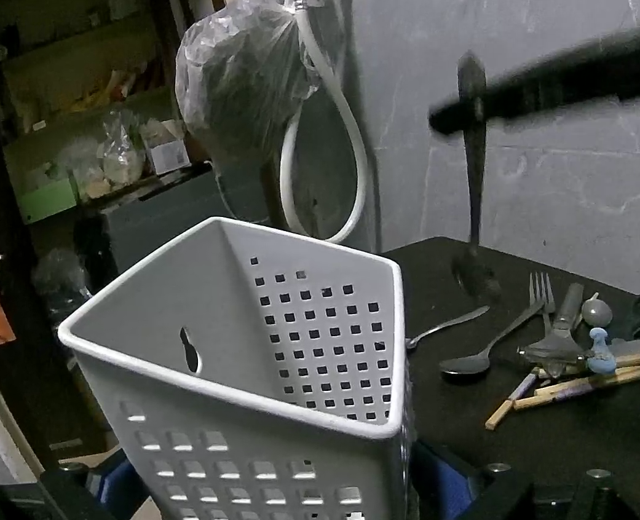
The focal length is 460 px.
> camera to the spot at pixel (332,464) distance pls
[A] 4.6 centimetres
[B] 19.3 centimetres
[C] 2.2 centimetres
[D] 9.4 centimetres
[D]
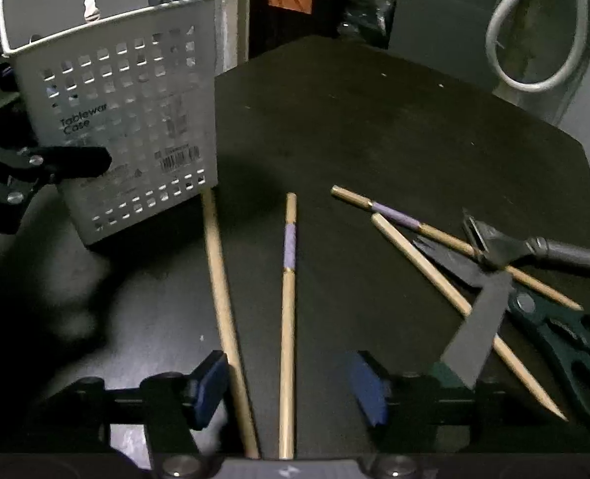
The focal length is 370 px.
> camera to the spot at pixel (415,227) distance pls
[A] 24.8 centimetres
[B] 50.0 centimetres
[A]
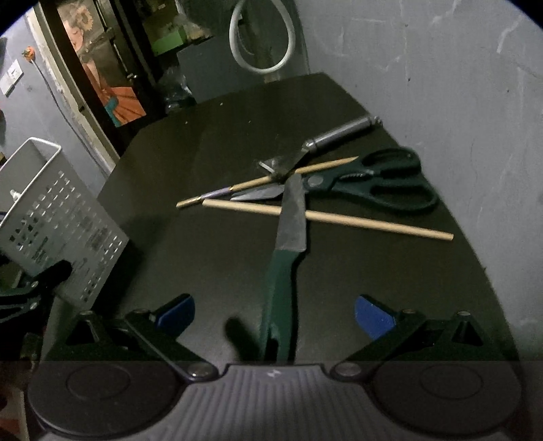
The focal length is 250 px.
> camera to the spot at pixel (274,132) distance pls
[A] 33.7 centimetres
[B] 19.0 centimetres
[A]
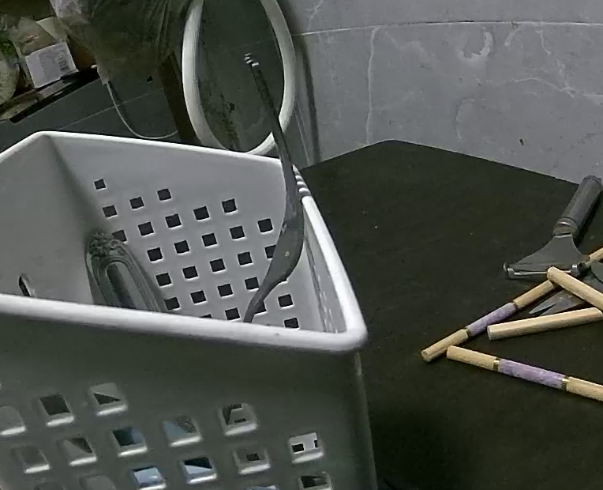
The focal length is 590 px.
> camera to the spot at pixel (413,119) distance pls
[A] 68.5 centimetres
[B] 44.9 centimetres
[A]
